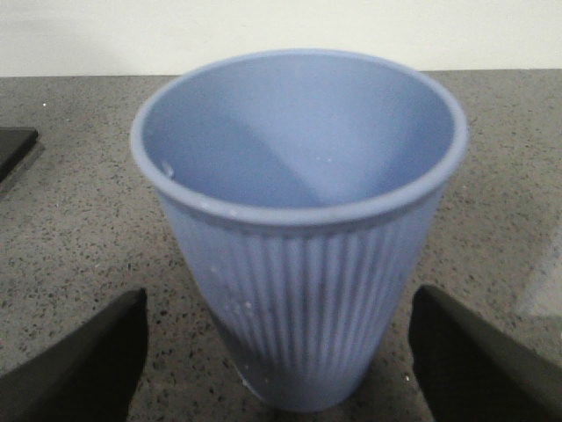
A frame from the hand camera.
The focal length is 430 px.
**Question:** Please compare the spot at pixel <390, 50> and the spot at pixel <435, 124> and say which is nearer to the camera.
**Answer:** spot at pixel <435, 124>

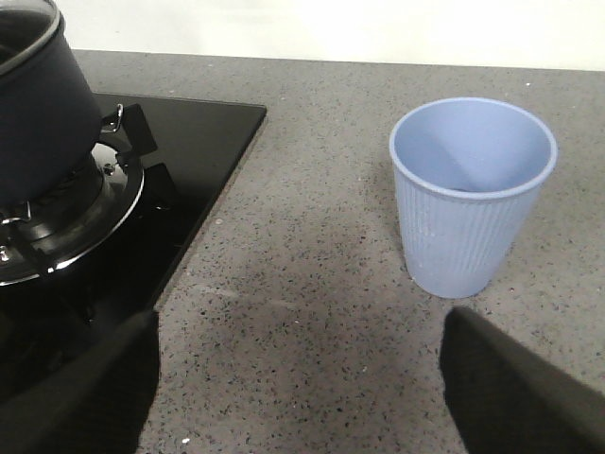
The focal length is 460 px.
**Question:** Please compare the spot at pixel <285, 197> and the spot at pixel <544, 269> and say which is nearer to the camera.
**Answer:** spot at pixel <544, 269>

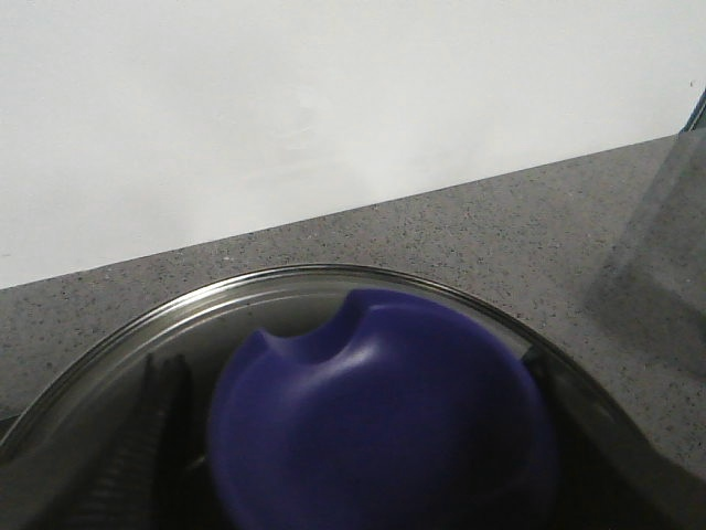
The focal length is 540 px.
**Question:** Please compare the spot at pixel <29, 481> and the spot at pixel <352, 400> and say which is nearer to the camera.
**Answer:** spot at pixel <29, 481>

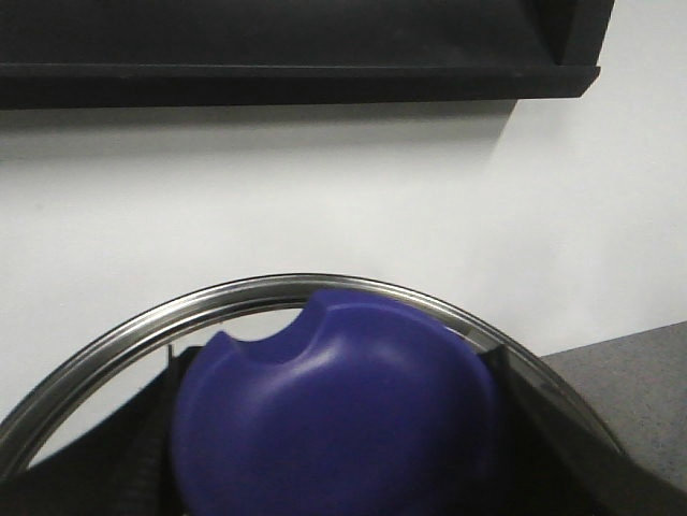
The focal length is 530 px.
**Question:** Please compare the spot at pixel <631, 237> and the spot at pixel <19, 335> and say which is nearer to the camera.
**Answer:** spot at pixel <19, 335>

